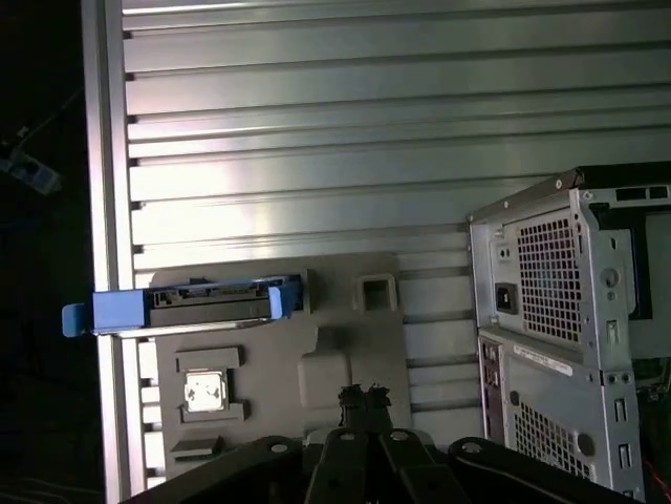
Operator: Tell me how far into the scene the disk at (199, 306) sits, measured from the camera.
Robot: I'd say 21.7 cm.
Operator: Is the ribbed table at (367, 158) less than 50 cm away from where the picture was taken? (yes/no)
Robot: yes
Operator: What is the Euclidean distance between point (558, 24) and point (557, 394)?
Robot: approx 34.2 cm
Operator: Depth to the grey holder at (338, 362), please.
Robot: It's 22.6 cm away.
